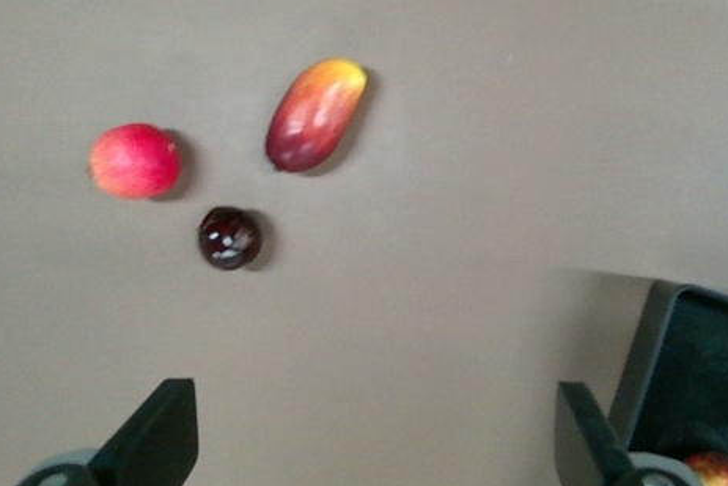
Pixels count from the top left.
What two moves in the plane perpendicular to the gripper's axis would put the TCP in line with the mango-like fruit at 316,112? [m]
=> Left 0.078m, then up 0.091m.
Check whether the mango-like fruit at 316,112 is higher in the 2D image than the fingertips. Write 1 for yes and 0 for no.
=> 1.
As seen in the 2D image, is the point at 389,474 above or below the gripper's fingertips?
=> Below.
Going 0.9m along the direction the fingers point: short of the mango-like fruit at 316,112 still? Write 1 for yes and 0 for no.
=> 0
